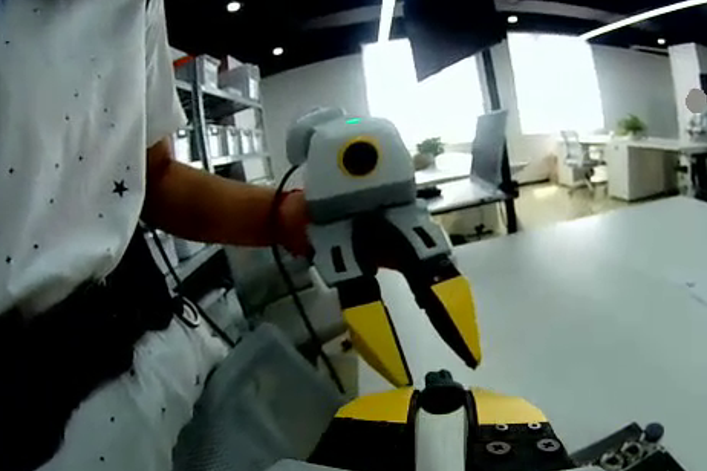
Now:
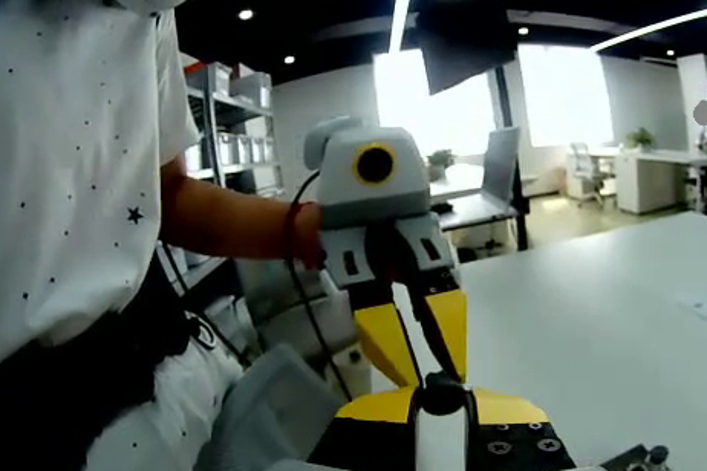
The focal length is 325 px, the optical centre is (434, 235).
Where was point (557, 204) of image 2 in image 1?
[548, 191]
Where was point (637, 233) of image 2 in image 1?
[629, 217]
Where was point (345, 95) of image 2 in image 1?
[333, 85]
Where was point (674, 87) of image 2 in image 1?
[665, 76]
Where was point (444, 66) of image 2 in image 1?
[433, 54]
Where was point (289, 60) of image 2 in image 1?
[278, 51]
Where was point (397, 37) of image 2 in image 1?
[385, 27]
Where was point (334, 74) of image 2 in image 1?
[322, 64]
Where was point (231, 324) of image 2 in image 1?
[224, 317]
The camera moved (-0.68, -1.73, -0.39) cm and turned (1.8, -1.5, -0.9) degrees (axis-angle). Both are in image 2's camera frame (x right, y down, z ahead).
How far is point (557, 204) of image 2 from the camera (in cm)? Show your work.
Same point in image 1: (548, 191)
Lens distortion: too large to triangulate
Depth by eye ≈ 454.7 cm
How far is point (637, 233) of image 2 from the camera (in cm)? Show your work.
Same point in image 1: (629, 217)
Lens distortion: too large to triangulate
Depth by eye ≈ 88.9 cm
